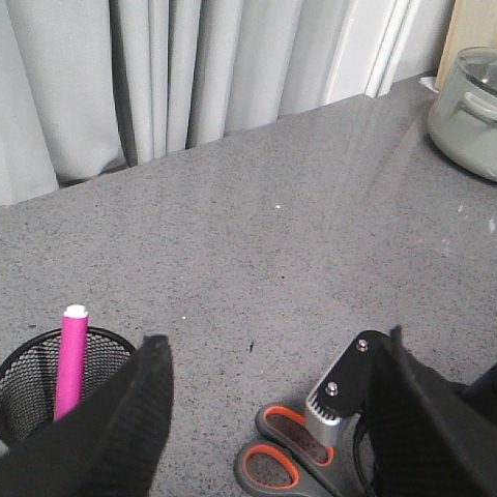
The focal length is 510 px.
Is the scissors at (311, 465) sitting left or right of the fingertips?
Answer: right
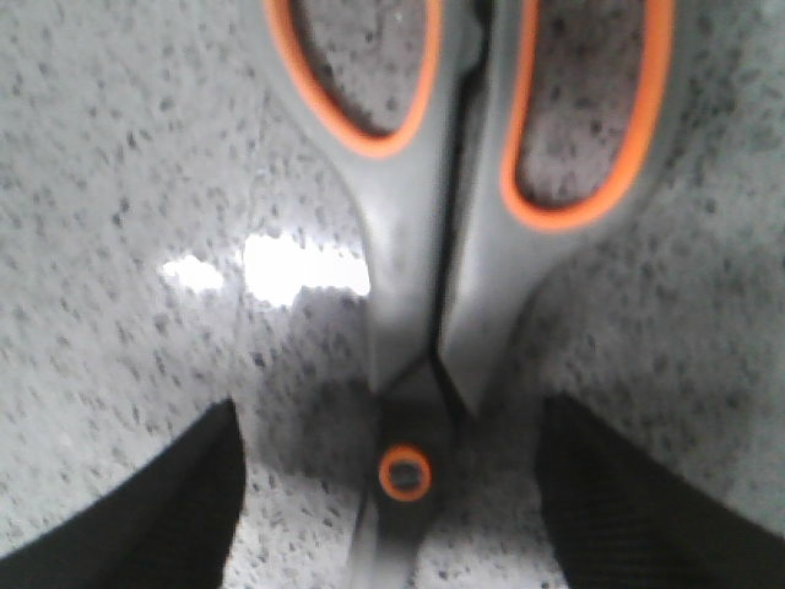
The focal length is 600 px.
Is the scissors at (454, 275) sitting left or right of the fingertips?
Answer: right
